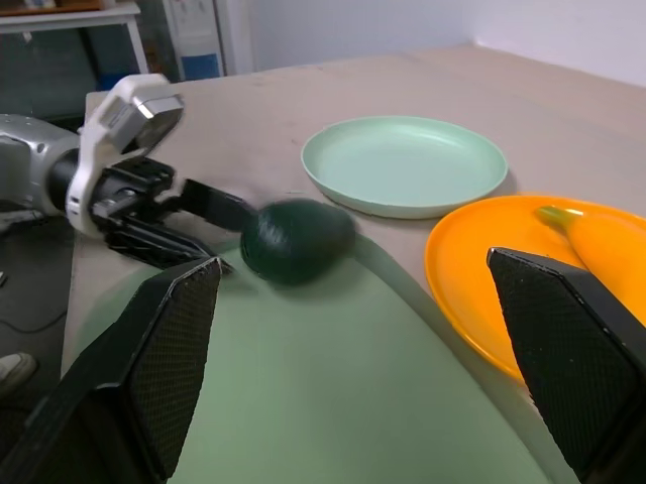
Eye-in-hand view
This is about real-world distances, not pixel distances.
Q: distance between the spot at pixel (25, 159) and the spot at pixel (394, 204)?
26.6 cm
Would the spot at pixel (25, 159) be more than 60 cm from the camera in this shot? Return a boolean.
false
Guess how far the spot at pixel (394, 204) is from the lens.
31.5 cm
Report the depth difference of the spot at pixel (504, 301) with respect to the spot at pixel (591, 395).
3.0 cm
Could you check which is nearer to the camera, the spot at pixel (292, 160) or the spot at pixel (299, 249)?
the spot at pixel (299, 249)
how far is it the spot at pixel (292, 160) to the spot at pixel (504, 301)
35.8 cm
What depth would a depth sensor at the camera report for the spot at pixel (135, 277)?
28.2 cm
Measure the spot at pixel (135, 277) to the spot at pixel (299, 249), straight line.
12.4 cm
